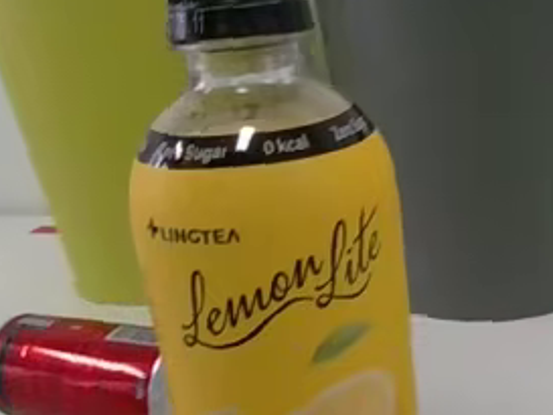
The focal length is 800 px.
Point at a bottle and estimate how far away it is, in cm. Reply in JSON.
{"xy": [268, 237], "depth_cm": 16.1}
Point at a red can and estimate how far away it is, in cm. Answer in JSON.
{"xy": [69, 373], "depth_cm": 35.7}
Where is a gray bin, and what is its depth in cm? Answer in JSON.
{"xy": [466, 35], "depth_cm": 38.8}
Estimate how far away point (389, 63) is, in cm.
40.6
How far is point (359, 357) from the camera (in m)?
0.179
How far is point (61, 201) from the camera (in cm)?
51.0
